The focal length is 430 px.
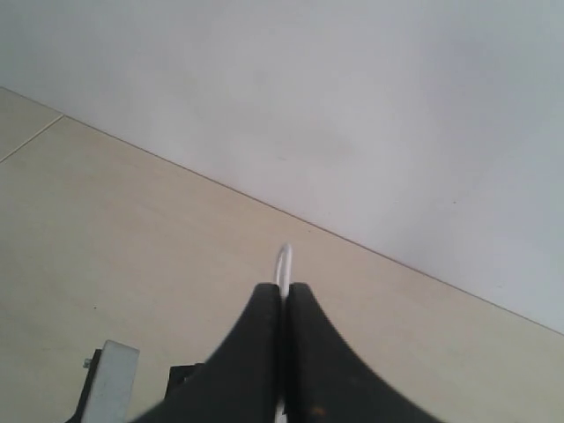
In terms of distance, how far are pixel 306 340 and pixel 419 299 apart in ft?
1.87

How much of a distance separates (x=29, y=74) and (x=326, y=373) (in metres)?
0.95

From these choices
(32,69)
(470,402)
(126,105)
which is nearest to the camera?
(470,402)

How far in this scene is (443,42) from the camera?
377 millimetres

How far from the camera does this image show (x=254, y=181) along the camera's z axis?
69.6cm

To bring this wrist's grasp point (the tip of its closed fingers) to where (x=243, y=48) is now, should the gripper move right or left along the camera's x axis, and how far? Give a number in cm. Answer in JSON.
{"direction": "left", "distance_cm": 4.2}

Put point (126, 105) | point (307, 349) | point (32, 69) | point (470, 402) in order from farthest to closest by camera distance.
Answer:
1. point (32, 69)
2. point (126, 105)
3. point (470, 402)
4. point (307, 349)

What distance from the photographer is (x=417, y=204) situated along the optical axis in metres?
0.54

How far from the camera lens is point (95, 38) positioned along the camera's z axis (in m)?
0.65

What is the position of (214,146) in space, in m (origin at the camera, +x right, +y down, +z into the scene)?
(-0.104, -0.075, 0.686)

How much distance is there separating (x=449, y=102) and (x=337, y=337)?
14.79 inches

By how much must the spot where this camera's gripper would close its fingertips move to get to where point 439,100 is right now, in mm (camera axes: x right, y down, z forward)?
(153, -122, 299)

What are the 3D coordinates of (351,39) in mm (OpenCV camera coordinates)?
(68, -150, 421)

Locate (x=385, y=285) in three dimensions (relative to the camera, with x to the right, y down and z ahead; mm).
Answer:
(151, 132, 626)

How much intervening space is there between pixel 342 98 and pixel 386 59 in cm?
7.4

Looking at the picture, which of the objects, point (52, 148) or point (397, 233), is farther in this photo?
point (52, 148)

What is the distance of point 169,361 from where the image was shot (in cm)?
56.8

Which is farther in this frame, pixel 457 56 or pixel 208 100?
pixel 208 100

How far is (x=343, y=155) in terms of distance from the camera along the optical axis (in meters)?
0.54

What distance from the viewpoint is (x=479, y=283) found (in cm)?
58.3

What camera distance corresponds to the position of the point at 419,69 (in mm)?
406

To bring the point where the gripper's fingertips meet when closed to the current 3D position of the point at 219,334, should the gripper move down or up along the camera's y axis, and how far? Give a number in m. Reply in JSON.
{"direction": "down", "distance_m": 0.157}

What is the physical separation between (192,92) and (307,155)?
187 millimetres

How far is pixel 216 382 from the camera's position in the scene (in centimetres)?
7.1

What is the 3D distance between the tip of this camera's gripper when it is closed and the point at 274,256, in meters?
0.55

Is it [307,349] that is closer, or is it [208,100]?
[307,349]

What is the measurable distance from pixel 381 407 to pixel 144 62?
2.090 ft
